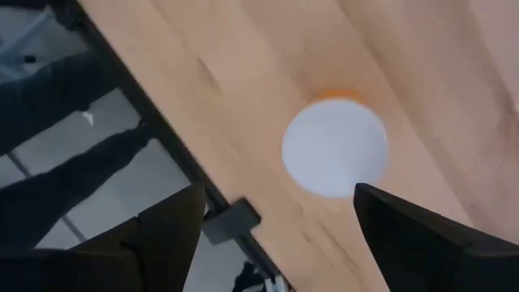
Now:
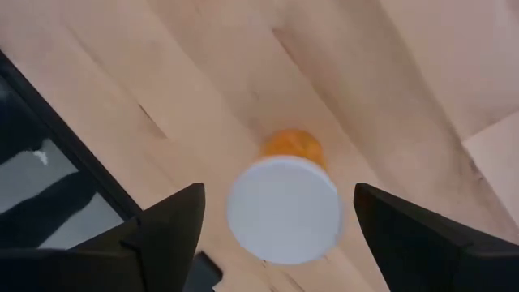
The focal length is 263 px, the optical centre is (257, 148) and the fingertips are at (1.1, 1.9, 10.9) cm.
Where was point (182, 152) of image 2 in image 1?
[236, 107]
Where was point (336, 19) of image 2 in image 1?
out of view
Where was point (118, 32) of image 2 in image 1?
out of view
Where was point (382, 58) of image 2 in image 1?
[440, 16]
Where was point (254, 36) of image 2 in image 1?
out of view
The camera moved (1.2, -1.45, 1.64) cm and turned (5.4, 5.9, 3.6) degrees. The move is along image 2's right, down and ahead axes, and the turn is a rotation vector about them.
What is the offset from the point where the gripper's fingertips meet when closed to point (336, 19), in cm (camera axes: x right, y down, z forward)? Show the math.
In image 1: out of view, so can't triangulate
Depth ~ 13.5 cm
Right of the camera = (x - centre x) * depth / focal length = (336 - 257) * 13.5 / 263 = 4.1 cm
Down from the camera = (y - centre y) * depth / focal length = (19 - 148) * 13.5 / 263 = -6.6 cm
Offset = (right, down, depth) - fingertips = (4.1, -6.6, 13.5) - (1.1, 1.9, 10.9) = (3.0, -8.5, 2.6) cm
Would the fingertips close on that exact spot? no
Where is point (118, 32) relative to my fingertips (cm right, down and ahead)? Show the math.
In image 1: out of view, so can't triangulate
Depth ~ 15.8 cm
Right of the camera = (x - centre x) * depth / focal length = (118 - 257) * 15.8 / 263 = -8.4 cm
Down from the camera = (y - centre y) * depth / focal length = (32 - 148) * 15.8 / 263 = -7.0 cm
Offset = (right, down, depth) - fingertips = (-8.4, -7.0, 15.8) - (1.1, 1.9, 10.9) = (-9.5, -8.9, 4.9) cm
Would the fingertips close on that exact spot? no
